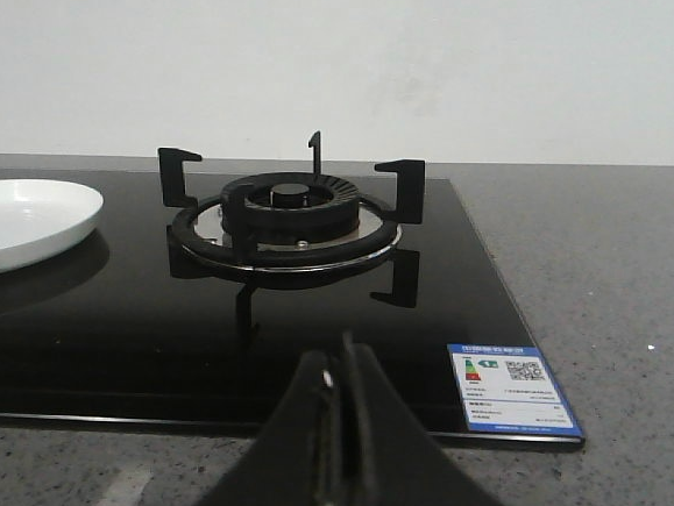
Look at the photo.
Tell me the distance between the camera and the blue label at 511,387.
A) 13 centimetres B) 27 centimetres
B) 27 centimetres
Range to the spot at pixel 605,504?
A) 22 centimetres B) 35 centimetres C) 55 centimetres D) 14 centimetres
A) 22 centimetres
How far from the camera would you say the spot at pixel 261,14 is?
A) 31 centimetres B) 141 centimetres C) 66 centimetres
C) 66 centimetres
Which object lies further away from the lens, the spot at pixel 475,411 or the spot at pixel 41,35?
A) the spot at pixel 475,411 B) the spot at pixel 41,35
B) the spot at pixel 41,35
